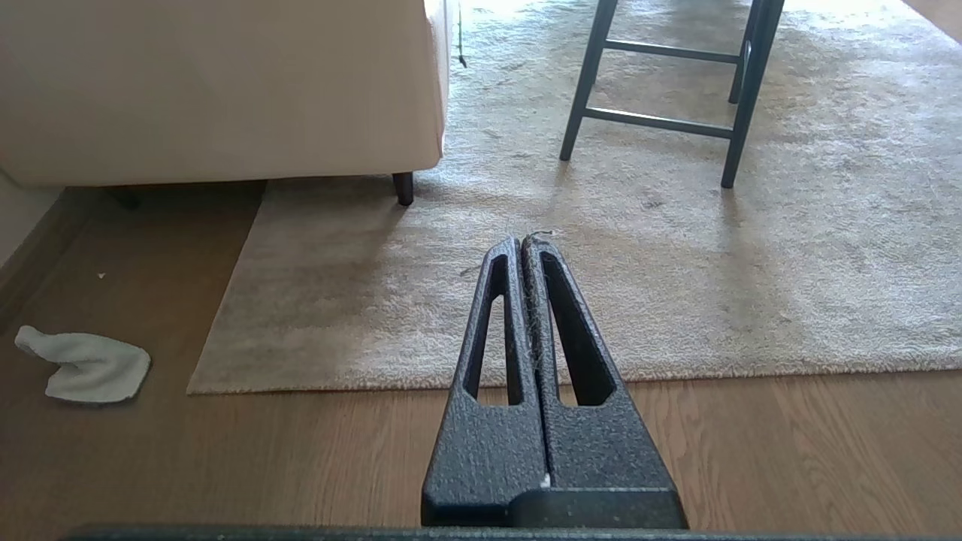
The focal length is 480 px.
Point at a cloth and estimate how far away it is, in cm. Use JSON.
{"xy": [86, 365], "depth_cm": 82.2}
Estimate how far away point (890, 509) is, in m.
0.677
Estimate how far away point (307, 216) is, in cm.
107.6
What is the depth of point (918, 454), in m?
0.725
